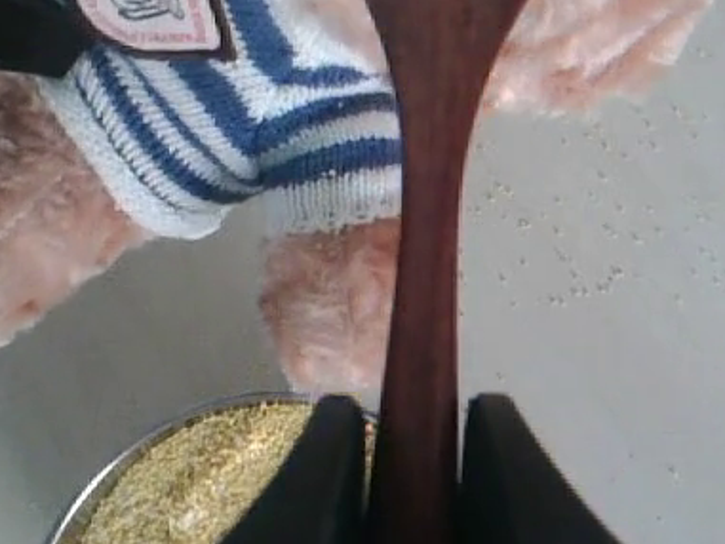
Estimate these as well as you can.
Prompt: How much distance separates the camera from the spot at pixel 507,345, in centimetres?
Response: Estimated at 34.5 cm.

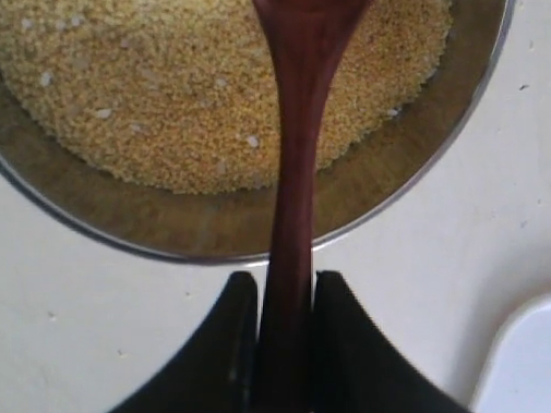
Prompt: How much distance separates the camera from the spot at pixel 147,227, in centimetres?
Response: Estimated at 14.6 cm.

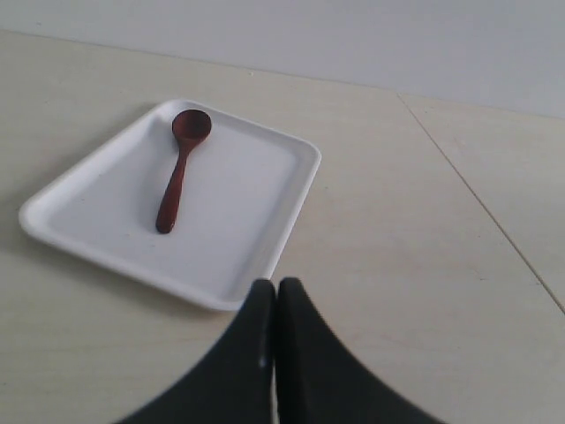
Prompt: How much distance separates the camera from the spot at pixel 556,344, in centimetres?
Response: Estimated at 35.9 cm.

